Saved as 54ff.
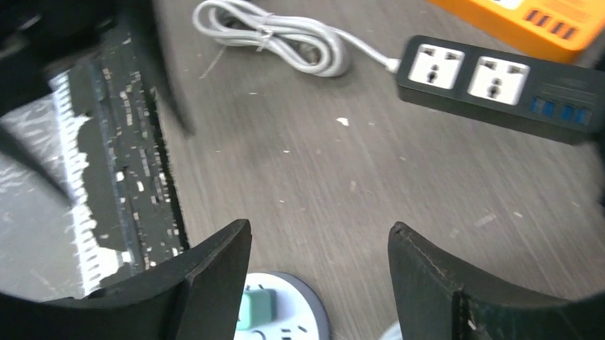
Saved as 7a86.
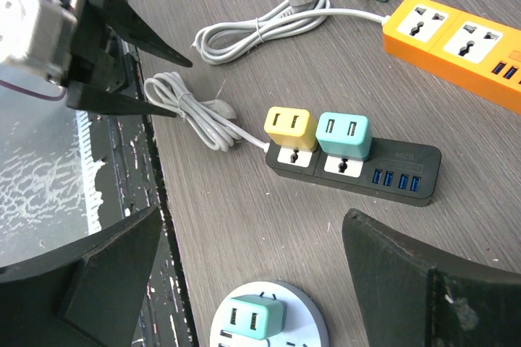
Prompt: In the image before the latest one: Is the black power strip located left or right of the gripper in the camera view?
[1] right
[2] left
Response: 1

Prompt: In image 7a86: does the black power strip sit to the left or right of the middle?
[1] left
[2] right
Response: 2

